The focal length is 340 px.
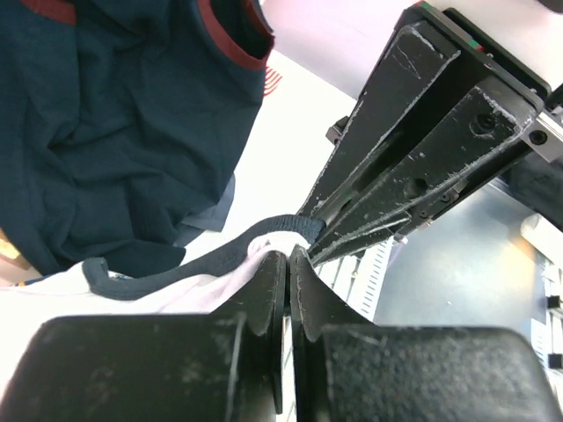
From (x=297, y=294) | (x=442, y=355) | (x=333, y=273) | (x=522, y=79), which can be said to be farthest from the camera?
(x=333, y=273)

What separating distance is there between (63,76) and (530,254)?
0.922m

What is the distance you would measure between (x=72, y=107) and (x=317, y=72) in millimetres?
543

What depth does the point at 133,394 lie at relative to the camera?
3.0 centimetres

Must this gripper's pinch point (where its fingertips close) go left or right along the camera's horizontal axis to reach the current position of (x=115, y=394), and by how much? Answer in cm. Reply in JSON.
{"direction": "left", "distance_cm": 1.6}

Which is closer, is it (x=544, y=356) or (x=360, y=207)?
(x=360, y=207)

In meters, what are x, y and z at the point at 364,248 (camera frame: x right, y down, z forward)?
(0.044, 0.021, 0.192)

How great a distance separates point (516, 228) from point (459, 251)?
0.688 feet

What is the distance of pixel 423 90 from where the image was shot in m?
0.124

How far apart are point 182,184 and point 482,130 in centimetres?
39.8

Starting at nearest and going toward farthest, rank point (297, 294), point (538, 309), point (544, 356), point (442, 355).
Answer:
point (442, 355) < point (297, 294) < point (544, 356) < point (538, 309)

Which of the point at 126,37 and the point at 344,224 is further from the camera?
the point at 126,37

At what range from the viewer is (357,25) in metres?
0.699

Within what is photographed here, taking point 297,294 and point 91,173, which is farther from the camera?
point 91,173

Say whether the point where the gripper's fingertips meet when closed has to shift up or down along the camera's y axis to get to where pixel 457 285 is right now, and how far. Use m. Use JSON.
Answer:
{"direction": "down", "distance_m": 0.123}

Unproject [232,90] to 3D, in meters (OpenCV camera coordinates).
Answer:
(-0.068, -0.154, 0.435)

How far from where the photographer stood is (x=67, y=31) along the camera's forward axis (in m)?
0.340

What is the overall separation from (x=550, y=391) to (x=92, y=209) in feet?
1.559

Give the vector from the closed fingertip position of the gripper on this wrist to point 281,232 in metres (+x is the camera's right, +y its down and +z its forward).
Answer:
(-0.003, -0.010, 0.000)

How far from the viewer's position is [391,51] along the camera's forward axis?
0.413 feet

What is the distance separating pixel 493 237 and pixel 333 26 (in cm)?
57.2

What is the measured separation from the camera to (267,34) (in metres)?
0.388

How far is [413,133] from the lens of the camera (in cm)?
14.4

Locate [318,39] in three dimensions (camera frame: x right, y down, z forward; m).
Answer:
(0.072, -0.378, 0.749)

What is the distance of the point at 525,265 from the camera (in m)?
0.748

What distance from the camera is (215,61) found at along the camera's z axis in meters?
0.392

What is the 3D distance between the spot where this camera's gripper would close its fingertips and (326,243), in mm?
18
